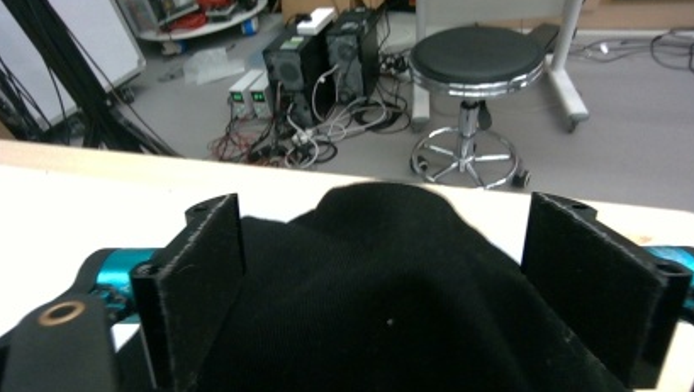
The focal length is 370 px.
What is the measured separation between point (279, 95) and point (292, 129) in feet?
0.517

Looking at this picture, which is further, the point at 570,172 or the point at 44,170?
the point at 570,172

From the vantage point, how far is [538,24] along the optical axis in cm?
197.7

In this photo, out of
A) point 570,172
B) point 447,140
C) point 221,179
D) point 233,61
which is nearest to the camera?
point 221,179

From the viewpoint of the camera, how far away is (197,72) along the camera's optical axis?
231.7 cm

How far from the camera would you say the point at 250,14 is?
270.1 cm

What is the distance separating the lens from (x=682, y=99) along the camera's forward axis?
4.753 feet

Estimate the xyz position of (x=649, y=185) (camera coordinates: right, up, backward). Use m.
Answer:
(0.948, 0.032, -1.155)

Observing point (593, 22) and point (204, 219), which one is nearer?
point (204, 219)

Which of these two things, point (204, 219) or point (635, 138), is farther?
point (635, 138)

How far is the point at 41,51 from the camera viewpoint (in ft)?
3.767

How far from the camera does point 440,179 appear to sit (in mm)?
1272

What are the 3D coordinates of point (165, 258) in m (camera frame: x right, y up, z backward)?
(-0.033, -0.012, -0.067)

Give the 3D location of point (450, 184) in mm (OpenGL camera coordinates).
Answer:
(347, 40, -1242)

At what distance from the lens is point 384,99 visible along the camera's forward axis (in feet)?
5.750

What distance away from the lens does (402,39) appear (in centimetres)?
224.1

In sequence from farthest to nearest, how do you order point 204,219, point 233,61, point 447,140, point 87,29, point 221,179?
point 233,61, point 87,29, point 447,140, point 221,179, point 204,219

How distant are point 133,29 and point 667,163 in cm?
314.1

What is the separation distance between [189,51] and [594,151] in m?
2.568

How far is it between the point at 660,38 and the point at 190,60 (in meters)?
2.683

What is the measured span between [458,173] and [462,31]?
0.466 metres

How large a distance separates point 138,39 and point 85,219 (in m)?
2.986

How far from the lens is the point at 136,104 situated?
6.992 feet
